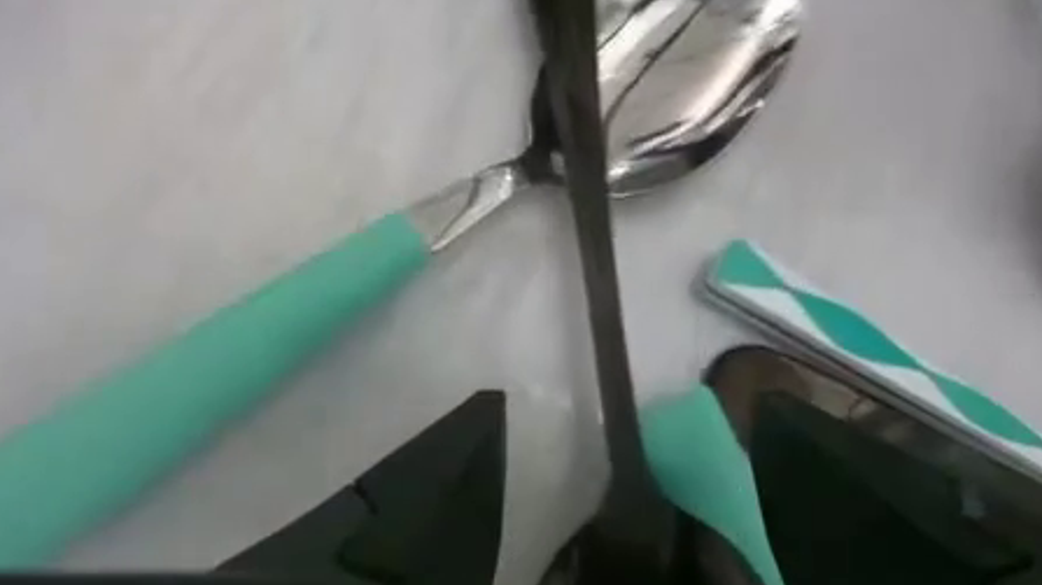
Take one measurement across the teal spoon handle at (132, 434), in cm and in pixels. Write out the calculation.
True size: about 1.8 cm
Edge pixels: (102, 380), (159, 480)
Apparent size = sqrt((159 - 102)^2 + (480 - 380)^2) = 115 px
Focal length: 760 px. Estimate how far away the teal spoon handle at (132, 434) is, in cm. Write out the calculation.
Distance from the camera = focal length * true size / apparent size = 760 * 1.8 / 115 = 11.9 cm
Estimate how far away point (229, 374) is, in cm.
11.9
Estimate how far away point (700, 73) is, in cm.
13.7
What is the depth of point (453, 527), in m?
0.072
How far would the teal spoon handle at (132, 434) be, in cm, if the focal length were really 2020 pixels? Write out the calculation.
Distance from the camera = focal length * true size / apparent size = 2020 * 1.8 / 115 = 31.6 cm
